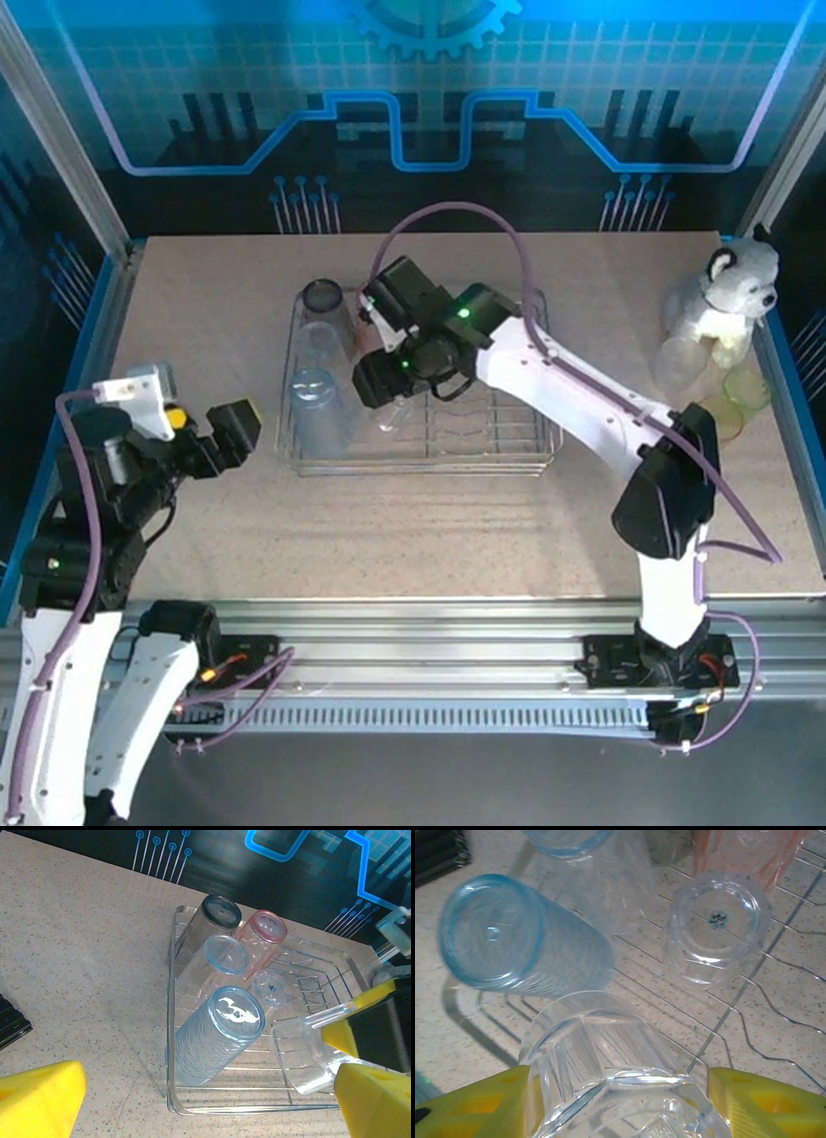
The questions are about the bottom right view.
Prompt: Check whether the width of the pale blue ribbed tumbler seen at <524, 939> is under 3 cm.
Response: No

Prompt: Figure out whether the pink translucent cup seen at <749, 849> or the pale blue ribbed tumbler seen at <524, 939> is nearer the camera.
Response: Closer: the pale blue ribbed tumbler

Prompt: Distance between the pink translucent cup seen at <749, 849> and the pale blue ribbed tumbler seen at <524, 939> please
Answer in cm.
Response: I'd say 14.7 cm.

